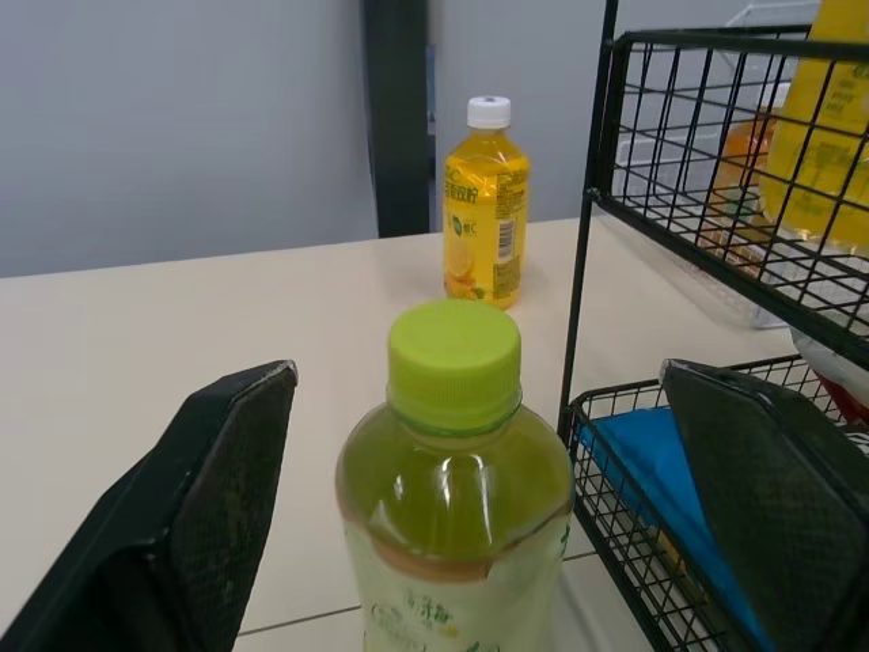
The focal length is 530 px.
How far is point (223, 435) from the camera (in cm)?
6.9
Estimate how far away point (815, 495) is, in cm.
6.3
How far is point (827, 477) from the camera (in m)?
0.061
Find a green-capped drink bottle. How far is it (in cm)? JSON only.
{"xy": [454, 501], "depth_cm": 12.1}
